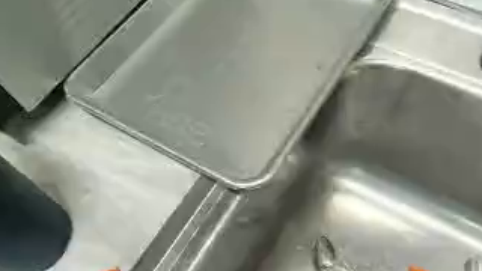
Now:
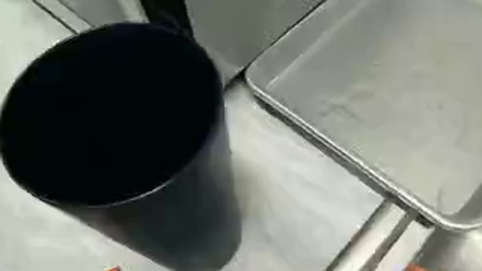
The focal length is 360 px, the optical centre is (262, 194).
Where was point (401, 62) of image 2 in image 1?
[213, 53]
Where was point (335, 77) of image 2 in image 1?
[153, 76]
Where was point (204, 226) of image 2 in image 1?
out of view
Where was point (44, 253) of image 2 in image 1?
out of view
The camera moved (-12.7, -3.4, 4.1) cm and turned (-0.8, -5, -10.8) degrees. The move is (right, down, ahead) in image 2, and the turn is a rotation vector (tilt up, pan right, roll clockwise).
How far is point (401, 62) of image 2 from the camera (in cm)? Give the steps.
Same point in image 1: (213, 53)
Lens distortion: small
Without the rotation = (213, 53) rotated by (0.8, 5, 10.8) degrees = (272, 44)
Disparity in x = 272 − 401 = -129 px
Pixels from centre = 272 − 262 = 10 px
Depth = (focal length × move right − pixels from centre × move ahead) / disparity = (360 × (-12.7) − 10 × 4.1) / (-129) = (-4572 − 41) / (-129) = -4613 / (-129) = 35.8 cm
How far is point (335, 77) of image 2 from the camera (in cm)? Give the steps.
Same point in image 1: (153, 76)
Lens distortion: small
Without the rotation = (153, 76) rotated by (0.8, 5, 10.8) degrees = (210, 58)
Disparity in x = 210 − 335 = -125 px
Pixels from centre = 210 − 262 = -52 px
Depth = (focal length × move right − pixels from centre × move ahead) / disparity = (360 × (-12.7) − (-52) × 4.1) / (-125) = (-4572 − (-213.2)) / (-125) = -4358.8 / (-125) = 34.9 cm
